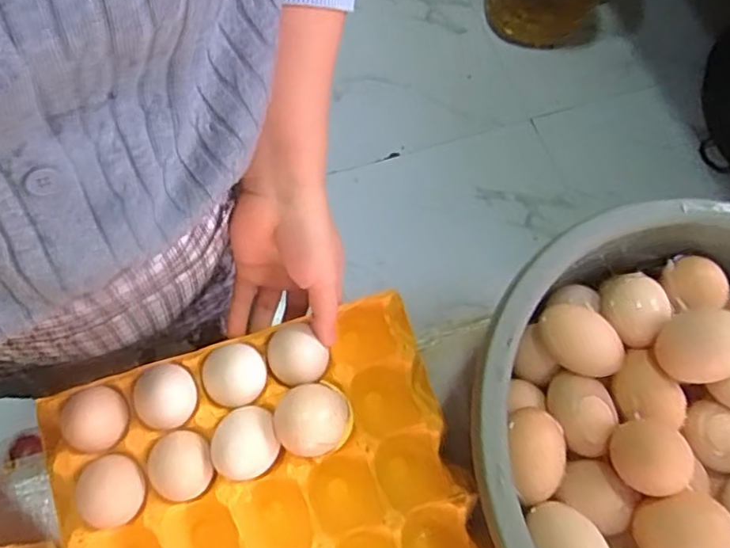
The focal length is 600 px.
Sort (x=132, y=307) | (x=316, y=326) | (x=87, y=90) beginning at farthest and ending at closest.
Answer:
(x=316, y=326) → (x=132, y=307) → (x=87, y=90)

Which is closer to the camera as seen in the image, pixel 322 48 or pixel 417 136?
pixel 322 48

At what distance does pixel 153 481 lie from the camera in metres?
0.39

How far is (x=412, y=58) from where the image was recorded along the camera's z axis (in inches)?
56.09

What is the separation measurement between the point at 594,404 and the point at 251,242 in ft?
0.81

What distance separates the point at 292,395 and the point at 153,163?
19.8 centimetres

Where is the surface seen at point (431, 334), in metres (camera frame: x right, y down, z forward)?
(0.048, 0.046, 0.499)

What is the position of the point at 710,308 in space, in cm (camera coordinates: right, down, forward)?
(22.3, 2.0, 44.5)

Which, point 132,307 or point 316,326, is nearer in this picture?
point 132,307

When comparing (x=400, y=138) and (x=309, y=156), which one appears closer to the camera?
(x=309, y=156)

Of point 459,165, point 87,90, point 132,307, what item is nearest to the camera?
point 87,90

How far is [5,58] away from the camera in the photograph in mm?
176

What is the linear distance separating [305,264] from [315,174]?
0.06 metres

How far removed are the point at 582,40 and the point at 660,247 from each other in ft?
3.58

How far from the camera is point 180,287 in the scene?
380 millimetres

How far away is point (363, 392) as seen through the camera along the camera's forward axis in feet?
1.56

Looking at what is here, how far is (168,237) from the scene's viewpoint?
0.953ft

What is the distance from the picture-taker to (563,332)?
44.0cm

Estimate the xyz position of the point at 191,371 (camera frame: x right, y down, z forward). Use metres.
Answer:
(-0.123, 0.067, 0.414)

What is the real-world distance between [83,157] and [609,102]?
1.41 metres

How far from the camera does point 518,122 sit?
4.493ft

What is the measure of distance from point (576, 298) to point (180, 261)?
27.5 cm

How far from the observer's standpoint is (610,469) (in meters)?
0.42
